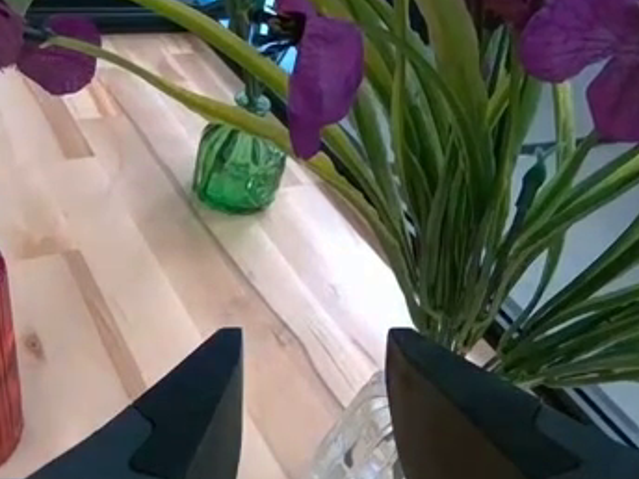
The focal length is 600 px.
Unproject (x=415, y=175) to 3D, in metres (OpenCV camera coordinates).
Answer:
(0.023, -0.016, 0.154)

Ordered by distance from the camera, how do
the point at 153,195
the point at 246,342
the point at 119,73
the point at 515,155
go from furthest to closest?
1. the point at 119,73
2. the point at 153,195
3. the point at 246,342
4. the point at 515,155

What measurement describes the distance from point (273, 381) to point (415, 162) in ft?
0.765

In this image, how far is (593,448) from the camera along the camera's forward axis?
0.066 meters

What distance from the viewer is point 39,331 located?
332 millimetres

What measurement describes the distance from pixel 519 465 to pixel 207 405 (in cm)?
3.6

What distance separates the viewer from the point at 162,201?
447 mm

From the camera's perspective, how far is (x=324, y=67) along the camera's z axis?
0.307ft

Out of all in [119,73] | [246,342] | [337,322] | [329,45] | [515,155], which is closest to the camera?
[329,45]

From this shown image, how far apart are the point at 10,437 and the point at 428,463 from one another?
0.249 meters

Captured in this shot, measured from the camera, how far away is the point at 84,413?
30.3cm

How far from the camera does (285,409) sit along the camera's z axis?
0.341 metres

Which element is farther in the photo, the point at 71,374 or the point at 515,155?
the point at 71,374

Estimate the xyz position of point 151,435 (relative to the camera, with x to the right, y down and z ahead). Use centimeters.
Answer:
(-1.8, 2.1, 6.4)

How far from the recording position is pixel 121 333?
0.348 m

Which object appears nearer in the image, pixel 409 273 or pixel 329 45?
pixel 329 45

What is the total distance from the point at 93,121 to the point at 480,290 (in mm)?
418

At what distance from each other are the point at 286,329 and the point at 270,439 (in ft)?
0.264

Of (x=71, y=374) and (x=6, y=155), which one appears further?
(x=6, y=155)

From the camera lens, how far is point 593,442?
0.068 m

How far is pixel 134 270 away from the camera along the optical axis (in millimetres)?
388

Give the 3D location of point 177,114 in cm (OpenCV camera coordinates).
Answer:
(-13.0, -11.4, 54.4)

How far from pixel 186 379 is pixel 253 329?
0.992ft
